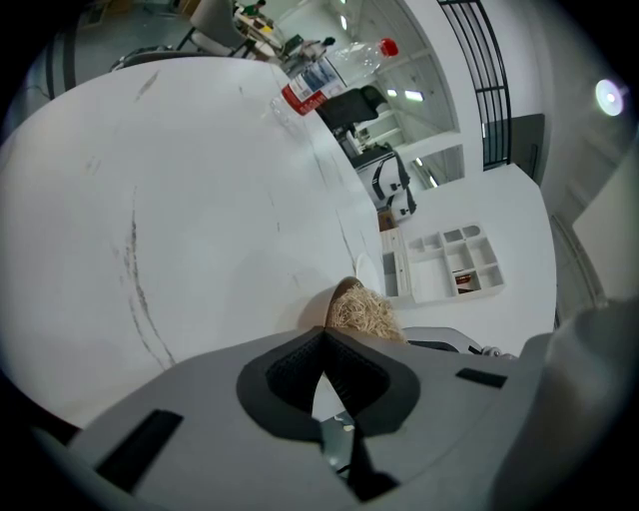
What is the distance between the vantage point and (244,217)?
0.13 metres

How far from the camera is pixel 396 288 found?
6.506 ft

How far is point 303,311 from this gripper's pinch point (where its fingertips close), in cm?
6.3

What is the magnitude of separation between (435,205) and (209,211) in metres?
3.15

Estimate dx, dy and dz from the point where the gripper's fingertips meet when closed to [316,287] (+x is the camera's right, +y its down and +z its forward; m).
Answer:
(-0.014, -0.009, 0.086)

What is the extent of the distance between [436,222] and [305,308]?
2794 millimetres

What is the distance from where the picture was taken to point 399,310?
1.86m

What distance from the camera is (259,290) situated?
128 mm

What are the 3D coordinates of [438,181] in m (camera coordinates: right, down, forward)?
(3.993, -2.475, 4.062)

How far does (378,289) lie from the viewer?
1.269 feet

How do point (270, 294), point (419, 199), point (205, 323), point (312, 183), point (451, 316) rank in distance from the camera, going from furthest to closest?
point (419, 199), point (451, 316), point (312, 183), point (270, 294), point (205, 323)

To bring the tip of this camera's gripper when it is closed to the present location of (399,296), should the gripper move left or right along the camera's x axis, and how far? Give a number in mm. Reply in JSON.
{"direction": "right", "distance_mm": 855}

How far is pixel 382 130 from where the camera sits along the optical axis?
500.5 centimetres

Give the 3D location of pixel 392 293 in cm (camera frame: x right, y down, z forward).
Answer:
(103.4, 57.7, 201.6)

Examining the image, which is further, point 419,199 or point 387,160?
point 419,199

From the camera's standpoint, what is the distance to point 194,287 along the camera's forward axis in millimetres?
85

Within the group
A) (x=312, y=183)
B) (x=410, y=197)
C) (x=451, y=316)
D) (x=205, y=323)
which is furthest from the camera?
(x=410, y=197)

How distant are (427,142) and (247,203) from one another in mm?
3128

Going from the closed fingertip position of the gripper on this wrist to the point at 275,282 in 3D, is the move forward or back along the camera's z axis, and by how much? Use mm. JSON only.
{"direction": "forward", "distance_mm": 35}

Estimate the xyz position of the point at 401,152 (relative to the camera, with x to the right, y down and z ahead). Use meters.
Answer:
(1.411, -1.781, 2.158)

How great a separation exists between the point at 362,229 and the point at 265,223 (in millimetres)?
332

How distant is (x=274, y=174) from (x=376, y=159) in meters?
2.12

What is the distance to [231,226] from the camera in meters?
0.12

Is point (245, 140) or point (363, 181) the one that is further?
point (363, 181)

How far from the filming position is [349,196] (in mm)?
405

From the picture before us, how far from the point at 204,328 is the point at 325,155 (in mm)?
404

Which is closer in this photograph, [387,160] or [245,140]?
[245,140]
